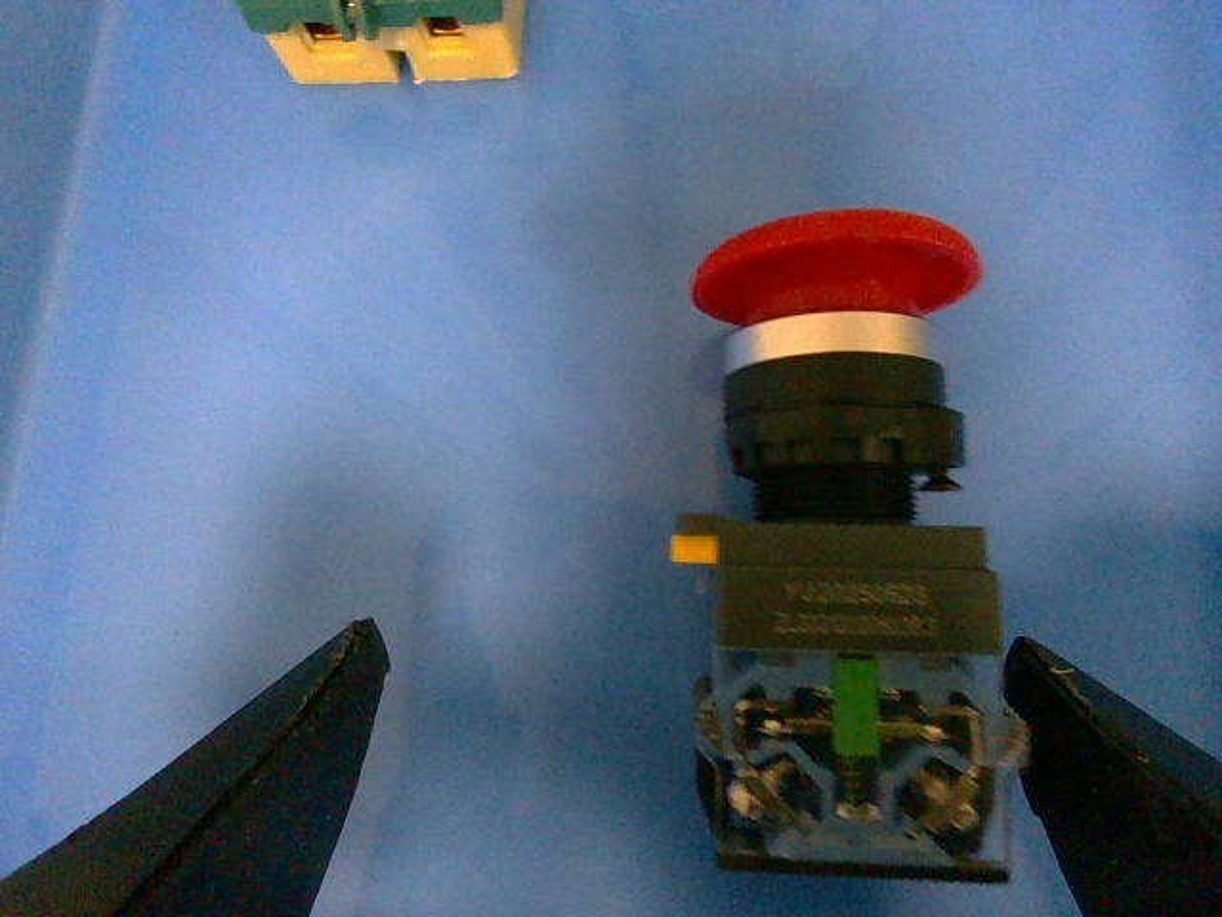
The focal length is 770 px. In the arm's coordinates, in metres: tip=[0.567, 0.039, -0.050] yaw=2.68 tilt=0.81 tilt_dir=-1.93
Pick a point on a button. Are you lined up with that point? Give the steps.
Button: at (850, 575)
Spot straight below the gripper: (676, 639)
Gap right in the picture ≈ 0.020 m
Gap up in the picture ≈ 0.005 m
Picture right, in the arm's axes = (cos(yaw), sin(yaw)) = (cos(2.68), sin(2.68)) = (-0.895, 0.445)
Picture up, in the arm's axes = (-sin(yaw), cos(yaw)) = (-0.445, -0.895)
Move = gap right × picture right + gap up × picture up = 0.020 × (-0.895, 0.445) + 0.005 × (-0.445, -0.895) = (-0.020, 0.004) m
Target = tip + move = (0.567, 0.039) + (-0.020, 0.004) = (0.547, 0.043) m
Length of the move = √((-0.020)² + 0.004²) = 0.02040 m
Lined up (within 0.02 m)? 0.02040 ≥ 0.02, so no
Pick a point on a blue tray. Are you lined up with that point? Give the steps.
Blue tray: at (346, 383)
Spot straight below the gripper: (676, 639)
Gap right in the picture ≈ -0.058 m
Gap up in the picture ≈ 0.043 m
Picture right, in the arm's axes = (cos(yaw), sin(yaw)) = (cos(2.68), sin(2.68)) = (-0.895, 0.445)
Picture up, in the arm's axes = (-sin(yaw), cos(yaw)) = (-0.445, -0.895)
Move = gap right × picture right + gap up × picture up = -0.058 × (-0.895, 0.445) + 0.043 × (-0.445, -0.895) = (0.033, -0.064) m
Target = tip + move = (0.567, 0.039) + (0.033, -0.064) = (0.600, -0.025) m
Length of the move = √(0.033² + (-0.064)²) = 0.072 m
Lined up (within 0.02 m)? 0.072 ≥ 0.02, so no
